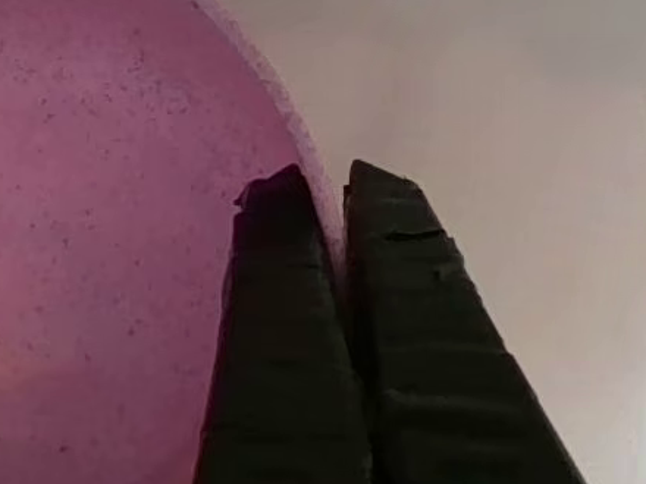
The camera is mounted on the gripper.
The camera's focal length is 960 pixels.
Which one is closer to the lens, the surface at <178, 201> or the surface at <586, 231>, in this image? The surface at <178, 201>.
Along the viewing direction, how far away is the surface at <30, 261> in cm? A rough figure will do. About 18 cm.
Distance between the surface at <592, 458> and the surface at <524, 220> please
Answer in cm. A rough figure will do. About 7 cm.
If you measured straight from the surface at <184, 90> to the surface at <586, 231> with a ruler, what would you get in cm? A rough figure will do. About 11 cm.
